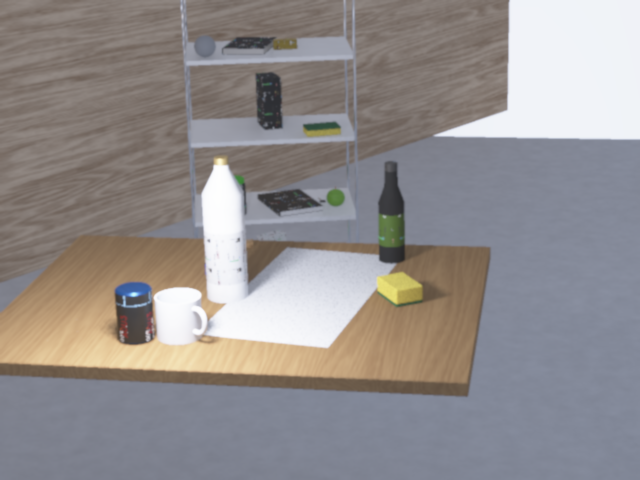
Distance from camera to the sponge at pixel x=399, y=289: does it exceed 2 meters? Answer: Yep.
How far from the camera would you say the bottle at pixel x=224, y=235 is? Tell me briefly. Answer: 3.00 meters from the camera.
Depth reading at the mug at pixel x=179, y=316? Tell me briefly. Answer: Around 2.81 meters.
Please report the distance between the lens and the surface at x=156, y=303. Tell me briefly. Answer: Maybe 2.83 meters.
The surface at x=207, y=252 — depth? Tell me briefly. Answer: 3.03 meters from the camera.
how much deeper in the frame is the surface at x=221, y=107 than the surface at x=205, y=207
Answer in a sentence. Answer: Depth difference is 3.35 meters.
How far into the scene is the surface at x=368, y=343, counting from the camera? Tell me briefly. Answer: Maybe 2.81 meters.
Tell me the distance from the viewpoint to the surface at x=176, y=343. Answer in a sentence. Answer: It's roughly 2.83 meters from the lens.
